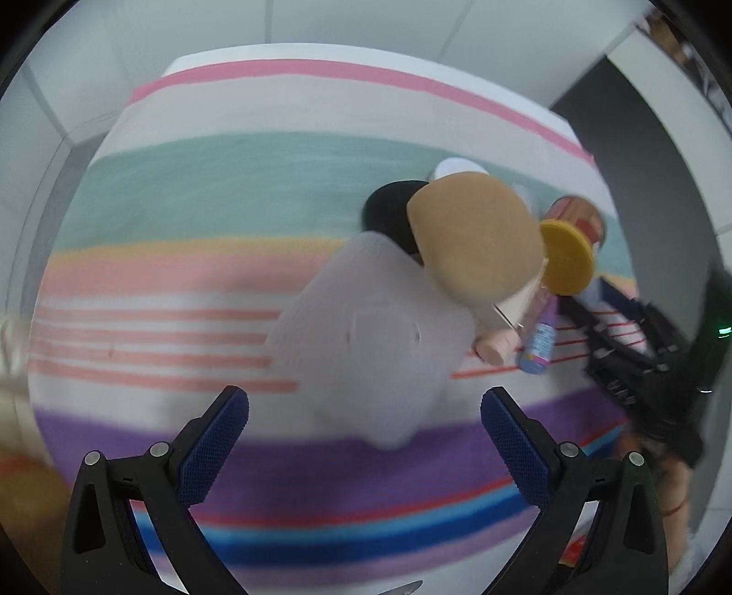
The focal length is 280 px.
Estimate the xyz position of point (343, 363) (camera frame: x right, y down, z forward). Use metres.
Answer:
(-0.011, 0.029, 0.147)

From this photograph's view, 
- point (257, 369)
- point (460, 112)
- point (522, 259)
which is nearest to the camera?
point (522, 259)

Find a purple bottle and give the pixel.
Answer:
(540, 339)

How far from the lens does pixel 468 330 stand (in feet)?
0.54

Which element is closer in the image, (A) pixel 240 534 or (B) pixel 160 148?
(A) pixel 240 534

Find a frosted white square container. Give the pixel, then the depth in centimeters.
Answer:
(371, 339), 15.2 centimeters

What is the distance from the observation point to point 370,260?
0.16 m

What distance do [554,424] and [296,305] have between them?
212 mm

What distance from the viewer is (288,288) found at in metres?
0.15

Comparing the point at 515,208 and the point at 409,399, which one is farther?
the point at 409,399

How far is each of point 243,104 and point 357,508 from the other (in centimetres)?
29.3

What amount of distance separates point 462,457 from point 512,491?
0.212ft

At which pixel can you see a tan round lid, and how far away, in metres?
[476,238], 0.109 metres

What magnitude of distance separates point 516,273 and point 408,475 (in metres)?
0.12

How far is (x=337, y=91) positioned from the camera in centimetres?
18.4

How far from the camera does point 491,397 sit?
9.9 cm

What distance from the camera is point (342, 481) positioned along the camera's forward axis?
135 millimetres

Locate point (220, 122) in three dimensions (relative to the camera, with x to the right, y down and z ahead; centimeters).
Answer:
(-10.7, -14.0, 15.6)

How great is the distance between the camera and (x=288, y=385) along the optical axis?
139 mm

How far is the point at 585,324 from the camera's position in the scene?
0.493 ft
